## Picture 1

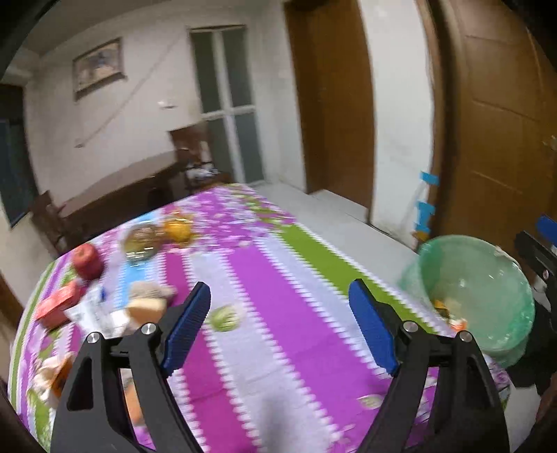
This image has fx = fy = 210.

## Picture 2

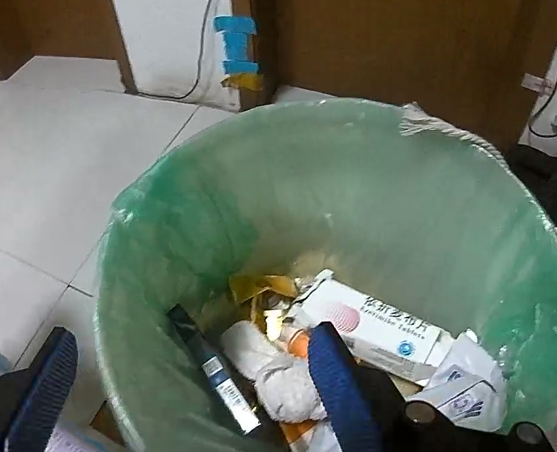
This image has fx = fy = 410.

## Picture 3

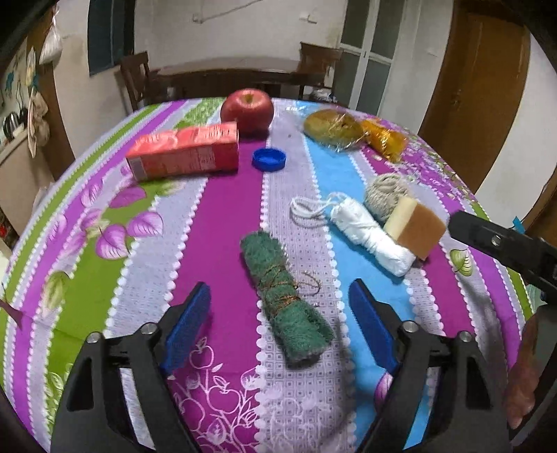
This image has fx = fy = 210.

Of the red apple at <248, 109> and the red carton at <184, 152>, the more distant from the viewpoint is the red apple.
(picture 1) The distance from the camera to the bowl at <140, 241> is 35 centimetres.
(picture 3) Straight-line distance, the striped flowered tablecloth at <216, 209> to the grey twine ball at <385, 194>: 16 centimetres.
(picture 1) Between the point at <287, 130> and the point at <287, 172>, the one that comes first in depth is the point at <287, 130>.
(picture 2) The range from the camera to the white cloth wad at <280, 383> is 25 centimetres.
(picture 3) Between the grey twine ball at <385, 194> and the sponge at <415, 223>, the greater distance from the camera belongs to the grey twine ball.
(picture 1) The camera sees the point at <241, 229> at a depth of 40 centimetres.
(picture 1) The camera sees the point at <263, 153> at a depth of 257 centimetres.
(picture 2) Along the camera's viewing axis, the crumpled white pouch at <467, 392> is 21 centimetres out.
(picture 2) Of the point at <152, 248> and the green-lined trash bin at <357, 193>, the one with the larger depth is the green-lined trash bin at <357, 193>.
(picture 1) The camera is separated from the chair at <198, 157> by 209 centimetres.
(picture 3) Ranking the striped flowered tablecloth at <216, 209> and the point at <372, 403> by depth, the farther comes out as the striped flowered tablecloth at <216, 209>.
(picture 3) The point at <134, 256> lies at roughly 15 centimetres from the camera.
